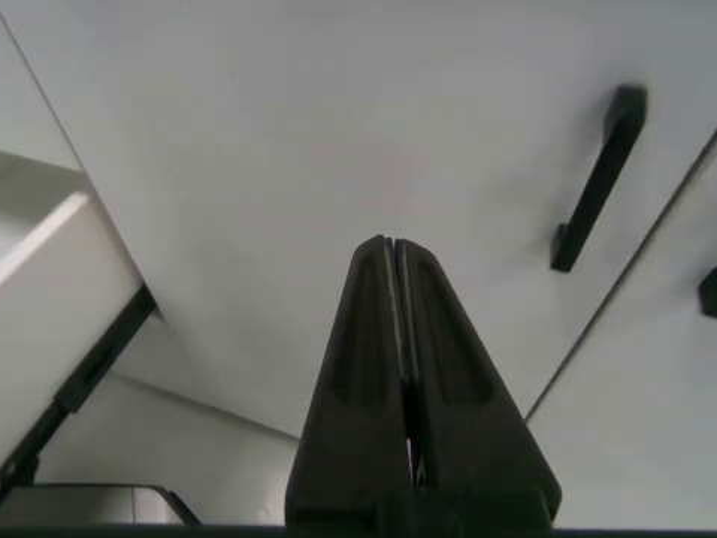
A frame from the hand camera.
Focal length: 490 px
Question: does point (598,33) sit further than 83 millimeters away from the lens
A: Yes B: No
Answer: A

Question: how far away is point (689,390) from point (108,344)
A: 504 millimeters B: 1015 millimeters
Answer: A

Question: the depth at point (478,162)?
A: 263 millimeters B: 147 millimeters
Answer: A

